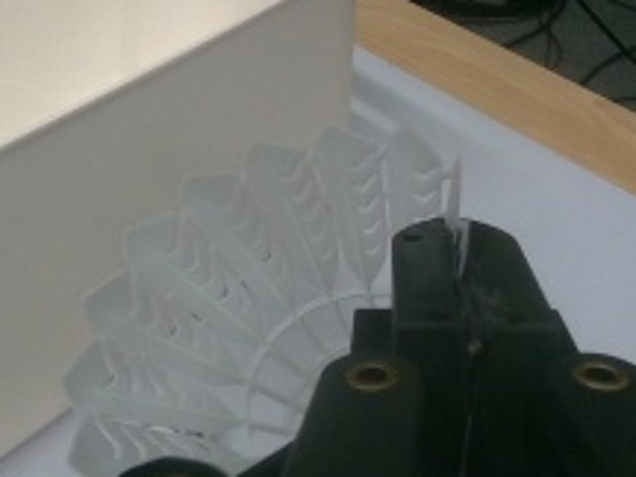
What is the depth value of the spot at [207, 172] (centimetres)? Somewhere near 24.8 centimetres.
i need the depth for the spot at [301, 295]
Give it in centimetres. About 17.8 centimetres.
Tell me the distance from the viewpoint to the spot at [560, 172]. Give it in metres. It's roughly 0.370 metres from the lens.
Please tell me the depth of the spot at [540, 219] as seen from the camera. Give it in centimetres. The spot at [540, 219] sits about 34.7 centimetres away.
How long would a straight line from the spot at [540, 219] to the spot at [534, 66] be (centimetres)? The distance is about 17.4 centimetres.
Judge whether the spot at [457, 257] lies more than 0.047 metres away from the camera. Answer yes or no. yes
